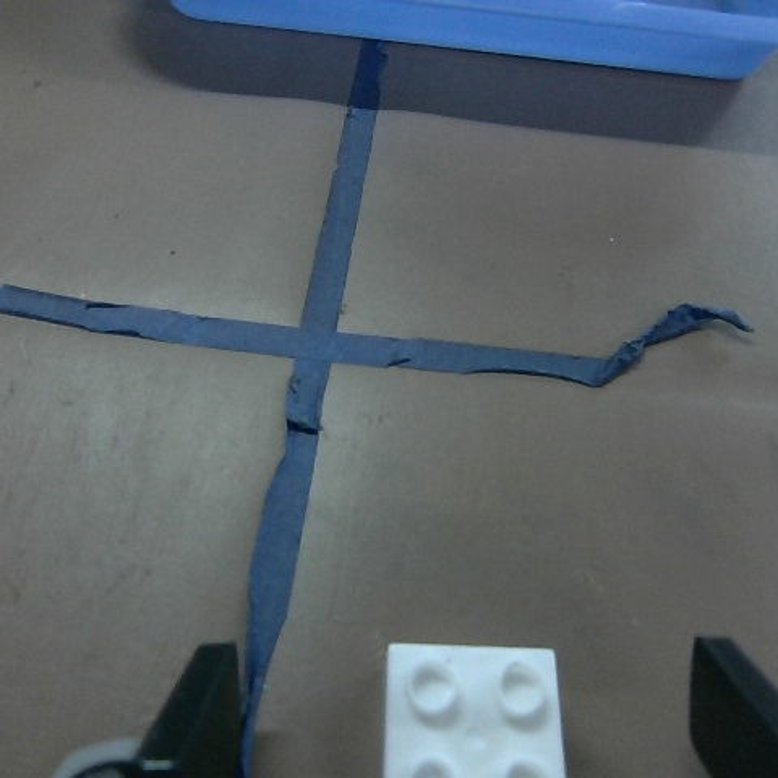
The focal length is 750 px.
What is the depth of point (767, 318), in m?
0.22
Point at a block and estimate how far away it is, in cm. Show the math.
Position in the image: (472, 712)
Edges: (386, 710), (559, 710)
Span in pixels = 559 - 386 = 173 px
True span: about 3.1 cm
Depth = focal length * true span / span in pixels = 750 * 3.1 / 173 = 13.4 cm
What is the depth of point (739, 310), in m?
0.22
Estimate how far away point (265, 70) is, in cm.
26.5
